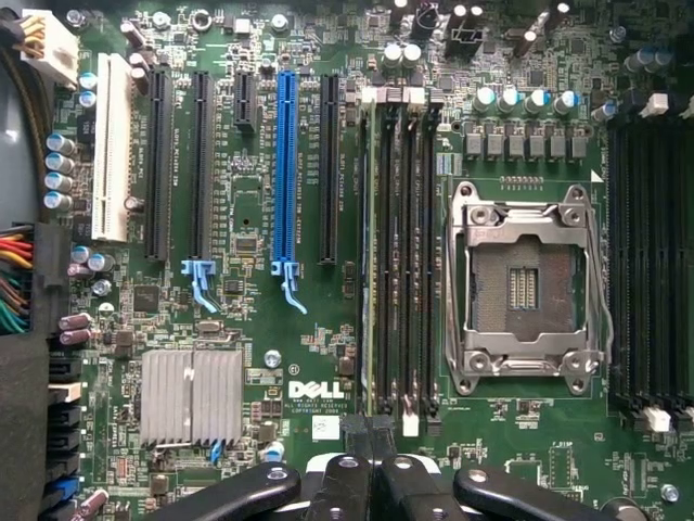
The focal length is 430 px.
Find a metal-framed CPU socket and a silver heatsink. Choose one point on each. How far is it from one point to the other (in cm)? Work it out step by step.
Metal-framed CPU socket: at (524, 283), depth ≈ 21.0 cm
Silver heatsink: at (192, 397), depth ≈ 19.9 cm
Offset in the image plane ≈ 16.8 cm
Depth offset = 21.0 - 19.9 = 1.1 cm
Distance = √(offset in the image plane² + depth offset²) = √(16.8² + 1.1²) = 16.8 cm
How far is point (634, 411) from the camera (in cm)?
19.8
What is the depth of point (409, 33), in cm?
21.6
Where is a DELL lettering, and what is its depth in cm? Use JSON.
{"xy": [317, 391], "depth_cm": 20.9}
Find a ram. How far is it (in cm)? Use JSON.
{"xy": [370, 250], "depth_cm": 18.3}
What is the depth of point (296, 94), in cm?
20.8
